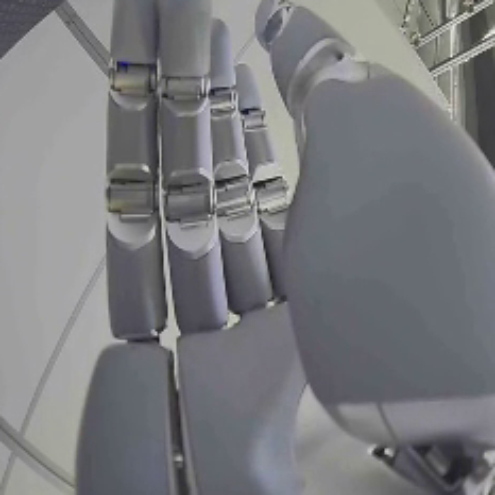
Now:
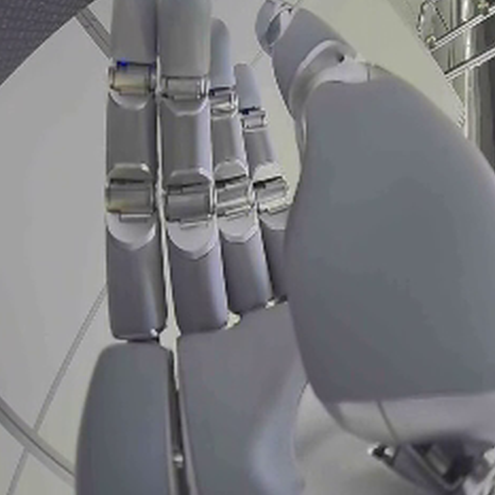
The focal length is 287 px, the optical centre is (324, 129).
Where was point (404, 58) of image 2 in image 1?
[388, 55]
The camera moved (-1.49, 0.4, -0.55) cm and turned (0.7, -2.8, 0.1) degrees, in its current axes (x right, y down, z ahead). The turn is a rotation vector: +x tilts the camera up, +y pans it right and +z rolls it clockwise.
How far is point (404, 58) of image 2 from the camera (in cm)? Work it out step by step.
Same point in image 1: (388, 55)
Lens distortion: too large to triangulate
Estimated depth ≈ 153.2 cm
